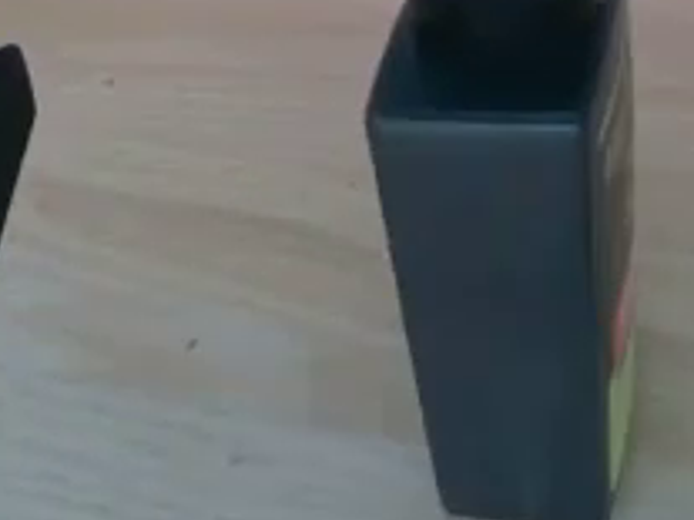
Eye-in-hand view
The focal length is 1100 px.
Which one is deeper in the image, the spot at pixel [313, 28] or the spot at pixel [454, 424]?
The spot at pixel [313, 28].
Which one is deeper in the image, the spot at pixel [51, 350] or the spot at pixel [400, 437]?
The spot at pixel [51, 350].
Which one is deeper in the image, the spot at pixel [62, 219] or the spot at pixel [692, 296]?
The spot at pixel [62, 219].
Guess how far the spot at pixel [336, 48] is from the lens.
34.9 cm.
